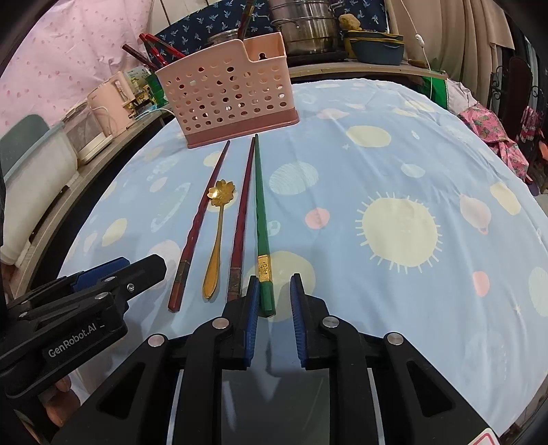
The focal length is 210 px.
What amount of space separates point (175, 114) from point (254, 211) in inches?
9.09

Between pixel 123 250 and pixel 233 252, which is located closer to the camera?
pixel 233 252

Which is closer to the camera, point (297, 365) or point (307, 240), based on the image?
point (297, 365)

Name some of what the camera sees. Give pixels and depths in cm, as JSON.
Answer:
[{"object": "gold flower spoon", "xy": [219, 195], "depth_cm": 19.0}, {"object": "pink perforated utensil holder", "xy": [229, 92], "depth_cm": 23.9}, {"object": "green chopstick", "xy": [261, 219], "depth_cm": 16.4}, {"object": "red chopstick", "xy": [202, 212], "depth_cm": 18.7}]

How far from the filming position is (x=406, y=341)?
61 mm

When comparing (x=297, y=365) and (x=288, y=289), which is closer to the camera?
(x=297, y=365)

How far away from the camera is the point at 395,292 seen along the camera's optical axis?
105mm

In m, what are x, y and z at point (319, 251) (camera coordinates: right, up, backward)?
(0.028, -0.014, -0.136)

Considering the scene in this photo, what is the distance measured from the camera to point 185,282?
0.143 m

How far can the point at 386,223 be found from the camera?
0.136 metres

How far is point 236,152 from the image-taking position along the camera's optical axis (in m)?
0.253

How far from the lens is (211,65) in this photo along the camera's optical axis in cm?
20.5

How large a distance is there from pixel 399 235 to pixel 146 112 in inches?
37.77

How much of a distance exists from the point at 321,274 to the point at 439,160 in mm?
181

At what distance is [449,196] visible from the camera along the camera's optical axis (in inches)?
5.34

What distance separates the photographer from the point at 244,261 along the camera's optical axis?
144mm

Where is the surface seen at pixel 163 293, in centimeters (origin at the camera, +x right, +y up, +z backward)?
(-8.5, -4.8, -14.0)

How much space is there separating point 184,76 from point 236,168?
0.164m
